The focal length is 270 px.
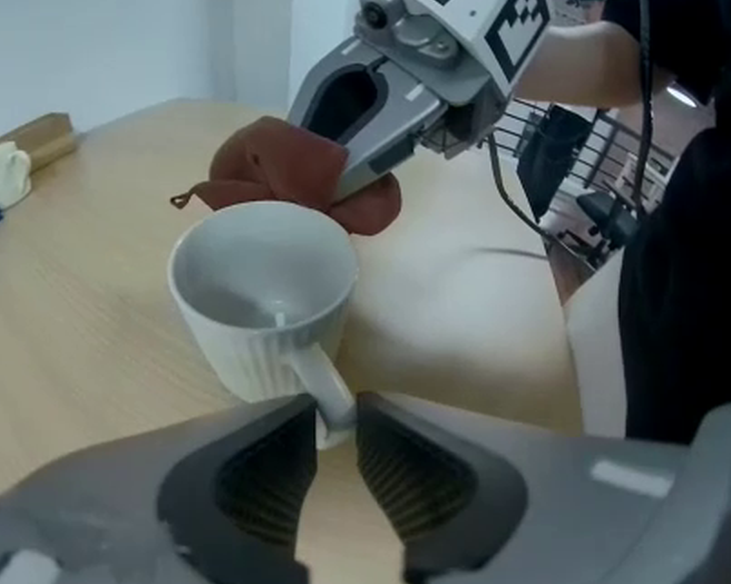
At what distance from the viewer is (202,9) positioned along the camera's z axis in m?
0.466

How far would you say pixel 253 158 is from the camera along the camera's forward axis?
124mm

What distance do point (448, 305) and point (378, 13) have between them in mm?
238

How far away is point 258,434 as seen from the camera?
0.073 m

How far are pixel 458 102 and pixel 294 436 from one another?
0.166 meters

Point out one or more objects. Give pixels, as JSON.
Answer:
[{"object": "table", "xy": [48, 347]}]

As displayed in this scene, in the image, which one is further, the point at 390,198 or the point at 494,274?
the point at 494,274

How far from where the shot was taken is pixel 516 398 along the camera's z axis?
8.34 inches

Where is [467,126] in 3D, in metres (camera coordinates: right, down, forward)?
(0.063, -0.096, 0.143)

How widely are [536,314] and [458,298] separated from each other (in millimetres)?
98

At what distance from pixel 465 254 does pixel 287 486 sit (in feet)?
0.999

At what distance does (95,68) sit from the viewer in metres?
0.313

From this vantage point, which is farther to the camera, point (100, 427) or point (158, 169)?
point (158, 169)

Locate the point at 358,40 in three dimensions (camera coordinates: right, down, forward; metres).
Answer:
(0.001, -0.160, 0.133)

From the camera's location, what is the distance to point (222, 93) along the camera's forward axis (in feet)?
2.385

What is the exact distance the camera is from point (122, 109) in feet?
1.444

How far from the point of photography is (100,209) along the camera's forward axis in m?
0.231
